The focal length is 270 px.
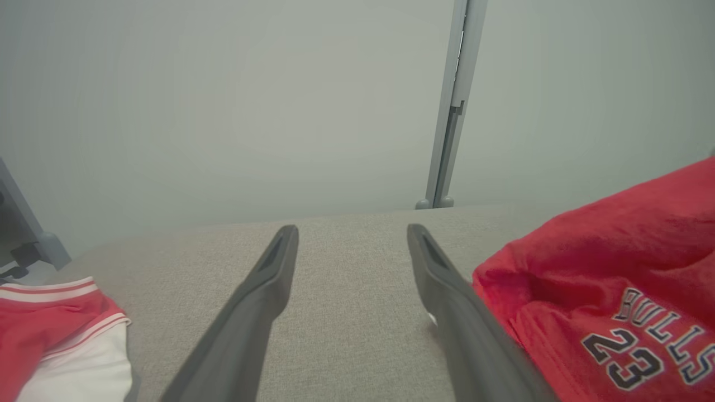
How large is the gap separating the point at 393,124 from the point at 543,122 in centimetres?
40.8

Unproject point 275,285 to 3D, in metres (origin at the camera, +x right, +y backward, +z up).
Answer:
(-0.023, -0.078, -0.026)

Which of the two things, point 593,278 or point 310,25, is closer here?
point 593,278

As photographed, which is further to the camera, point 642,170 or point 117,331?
point 642,170

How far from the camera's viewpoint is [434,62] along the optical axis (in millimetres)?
598

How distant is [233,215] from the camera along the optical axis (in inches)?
25.88

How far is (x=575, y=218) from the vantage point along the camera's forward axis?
0.198m

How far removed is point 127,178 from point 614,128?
123.1 centimetres

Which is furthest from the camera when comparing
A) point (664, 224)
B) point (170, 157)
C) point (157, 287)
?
point (170, 157)

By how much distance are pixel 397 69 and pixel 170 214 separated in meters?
0.607

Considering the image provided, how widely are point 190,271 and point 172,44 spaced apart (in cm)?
42.7

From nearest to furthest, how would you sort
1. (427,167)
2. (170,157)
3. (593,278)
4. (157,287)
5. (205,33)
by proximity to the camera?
(593,278)
(157,287)
(205,33)
(170,157)
(427,167)

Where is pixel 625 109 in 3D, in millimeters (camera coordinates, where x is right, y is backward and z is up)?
(734, -716, 236)

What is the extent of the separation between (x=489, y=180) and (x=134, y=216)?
89.4cm

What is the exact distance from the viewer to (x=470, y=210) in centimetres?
45.4

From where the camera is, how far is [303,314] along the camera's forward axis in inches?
10.01

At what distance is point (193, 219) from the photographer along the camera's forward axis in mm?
641

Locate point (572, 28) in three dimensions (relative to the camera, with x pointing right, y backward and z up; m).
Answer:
(0.498, -0.606, 0.385)

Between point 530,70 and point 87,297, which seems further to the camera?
point 530,70

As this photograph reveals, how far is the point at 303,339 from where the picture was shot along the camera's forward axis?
0.759ft

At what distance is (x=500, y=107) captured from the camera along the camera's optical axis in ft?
2.206

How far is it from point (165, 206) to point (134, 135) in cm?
16.7

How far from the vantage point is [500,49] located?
60.9 cm
